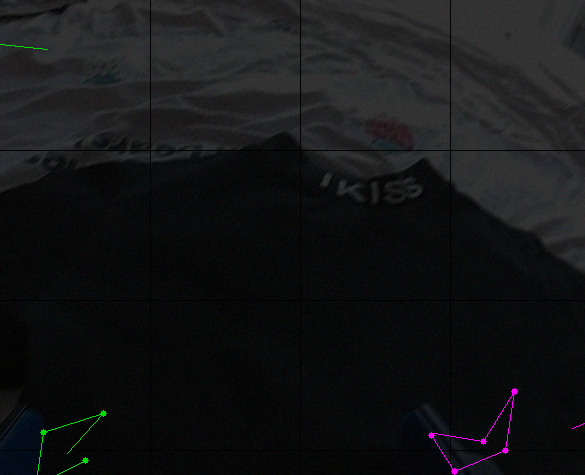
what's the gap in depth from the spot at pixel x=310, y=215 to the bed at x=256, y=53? 7.4 in
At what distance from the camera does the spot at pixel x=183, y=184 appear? 11.5 in
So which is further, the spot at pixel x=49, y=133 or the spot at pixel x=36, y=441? the spot at pixel x=49, y=133
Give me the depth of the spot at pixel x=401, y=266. 11.8 in
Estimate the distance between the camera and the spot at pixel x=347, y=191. 13.3 in
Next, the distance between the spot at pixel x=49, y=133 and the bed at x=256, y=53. 10.7 in
